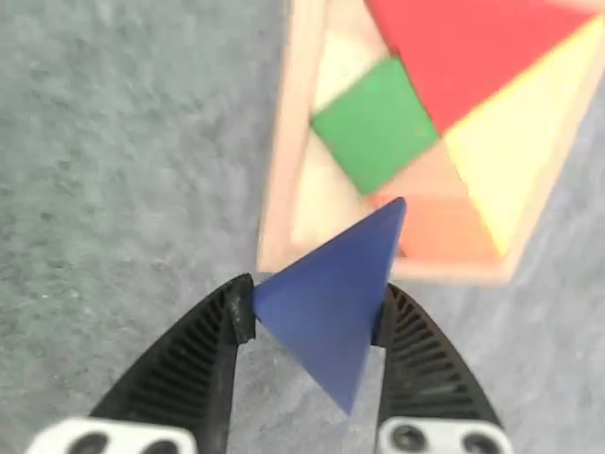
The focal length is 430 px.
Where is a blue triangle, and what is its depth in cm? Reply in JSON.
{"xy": [331, 294], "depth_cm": 12.0}
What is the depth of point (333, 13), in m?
0.14
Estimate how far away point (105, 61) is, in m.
0.13
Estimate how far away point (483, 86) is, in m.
0.16
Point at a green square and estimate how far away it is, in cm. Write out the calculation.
Location: (377, 124)
Opposite edges: (335, 159), (416, 95)
Size in the image = sqrt((416 - 335)^2 + (159 - 95)^2) = 103 px
True size ≈ 3.7 cm
Distance = focal length * true size / size in the image = 430 * 3.7 / 103 = 15.4 cm
